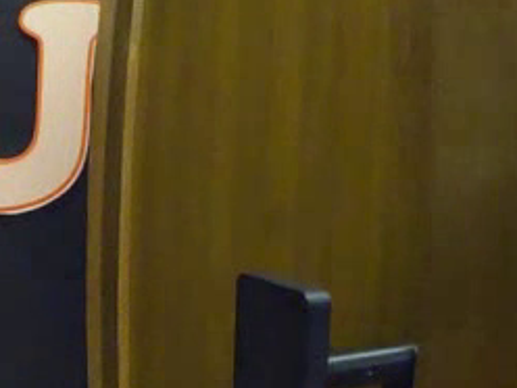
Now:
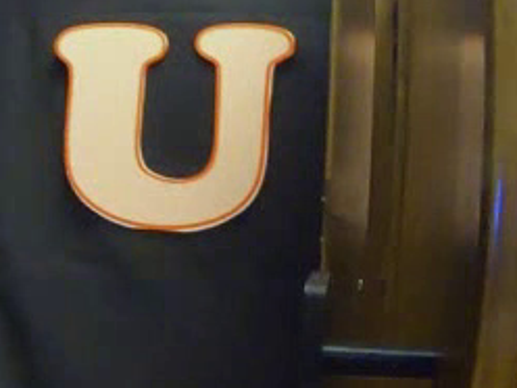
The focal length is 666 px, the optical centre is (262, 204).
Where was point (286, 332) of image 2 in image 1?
[105, 316]
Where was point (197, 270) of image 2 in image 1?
[24, 253]
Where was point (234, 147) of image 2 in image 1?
[56, 125]
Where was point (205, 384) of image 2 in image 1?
[39, 372]
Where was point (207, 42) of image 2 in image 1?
[30, 18]
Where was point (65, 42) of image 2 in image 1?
out of view
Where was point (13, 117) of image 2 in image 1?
out of view
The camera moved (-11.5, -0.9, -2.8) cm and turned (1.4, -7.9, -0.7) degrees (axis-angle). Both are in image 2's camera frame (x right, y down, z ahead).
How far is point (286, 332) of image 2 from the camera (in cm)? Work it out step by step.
In image 1: (105, 316)
Lens distortion: too large to triangulate
Estimated depth ≈ 94.7 cm
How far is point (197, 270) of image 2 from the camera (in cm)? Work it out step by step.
In image 1: (24, 253)
Lens distortion: too large to triangulate
Estimated depth ≈ 93.5 cm
